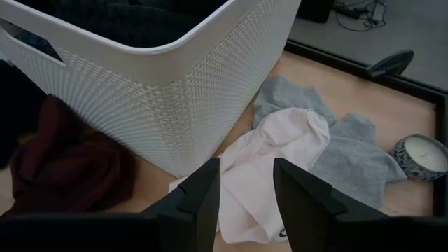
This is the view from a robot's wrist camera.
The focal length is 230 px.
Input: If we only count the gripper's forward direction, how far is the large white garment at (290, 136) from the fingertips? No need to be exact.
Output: Around 20 centimetres.
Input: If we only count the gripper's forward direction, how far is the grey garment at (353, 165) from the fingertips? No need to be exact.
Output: Around 17 centimetres.
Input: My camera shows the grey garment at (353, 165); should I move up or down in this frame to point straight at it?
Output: Down.
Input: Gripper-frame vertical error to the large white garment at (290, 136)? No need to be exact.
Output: Down by 7 centimetres.
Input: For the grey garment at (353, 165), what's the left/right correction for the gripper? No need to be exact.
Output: Right by 16 centimetres.
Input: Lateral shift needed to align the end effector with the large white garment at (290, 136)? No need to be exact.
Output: Right by 8 centimetres.
